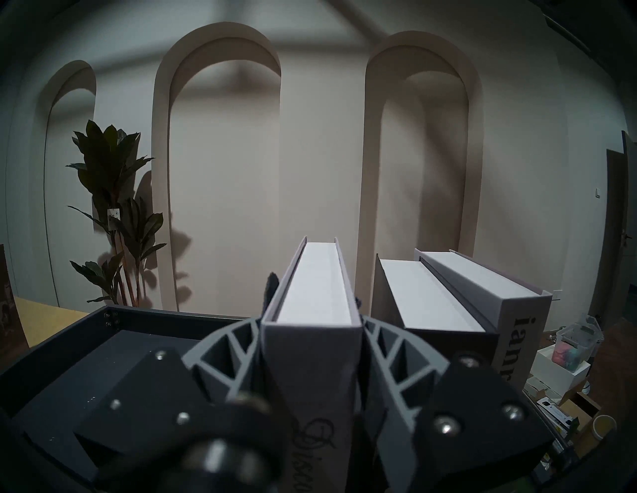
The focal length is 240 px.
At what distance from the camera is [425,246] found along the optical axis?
66.97 inches

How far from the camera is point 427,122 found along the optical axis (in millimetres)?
1545

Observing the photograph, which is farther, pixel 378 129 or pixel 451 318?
pixel 378 129

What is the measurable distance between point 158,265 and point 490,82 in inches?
97.62

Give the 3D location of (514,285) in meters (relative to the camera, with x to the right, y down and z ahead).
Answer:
(0.147, 0.028, 0.160)

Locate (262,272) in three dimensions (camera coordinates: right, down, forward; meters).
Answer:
(-0.371, 0.181, 1.708)

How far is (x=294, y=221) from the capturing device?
145.5 cm

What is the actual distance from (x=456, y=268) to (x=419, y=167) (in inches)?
63.66

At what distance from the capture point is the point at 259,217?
1.636m

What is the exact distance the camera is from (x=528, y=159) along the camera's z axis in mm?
1405

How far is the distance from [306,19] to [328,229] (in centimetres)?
128.5

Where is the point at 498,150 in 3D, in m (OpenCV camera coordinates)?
(1.180, -0.627, 1.394)

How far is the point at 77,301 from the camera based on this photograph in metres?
1.708

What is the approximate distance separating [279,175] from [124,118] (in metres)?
1.080

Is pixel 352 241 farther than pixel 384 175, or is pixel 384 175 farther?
pixel 384 175

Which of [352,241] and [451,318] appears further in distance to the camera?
[352,241]

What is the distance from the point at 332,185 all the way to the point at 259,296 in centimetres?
94.2

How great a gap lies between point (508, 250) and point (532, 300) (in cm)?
182.0

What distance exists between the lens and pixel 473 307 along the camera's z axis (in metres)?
0.131

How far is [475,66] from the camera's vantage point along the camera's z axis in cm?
129.6

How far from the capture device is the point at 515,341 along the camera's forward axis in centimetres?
14.3
